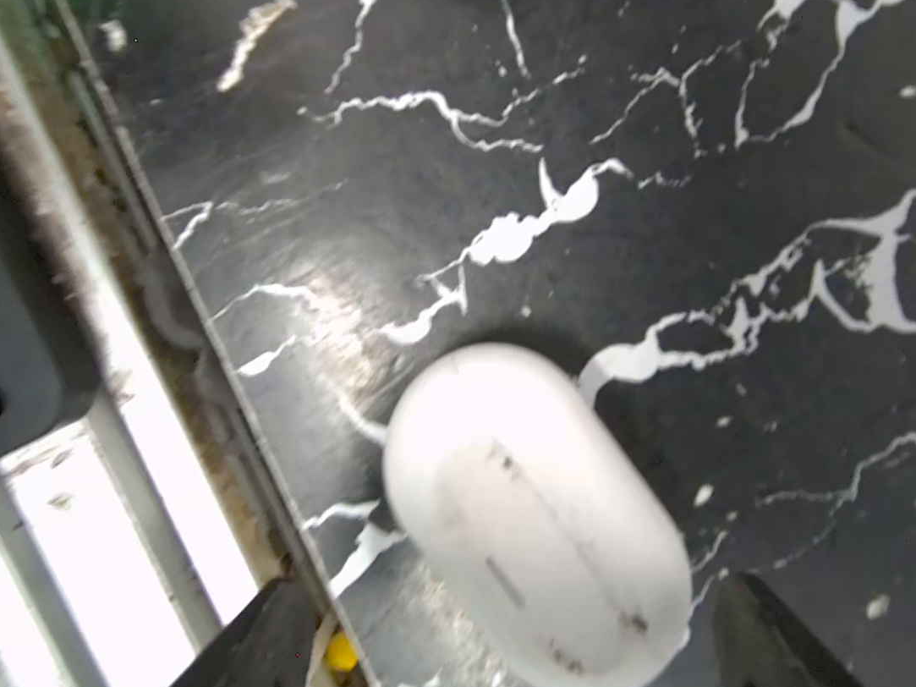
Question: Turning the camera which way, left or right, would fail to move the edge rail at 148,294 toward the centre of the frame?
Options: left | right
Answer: right

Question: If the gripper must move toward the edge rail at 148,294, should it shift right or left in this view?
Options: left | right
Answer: left

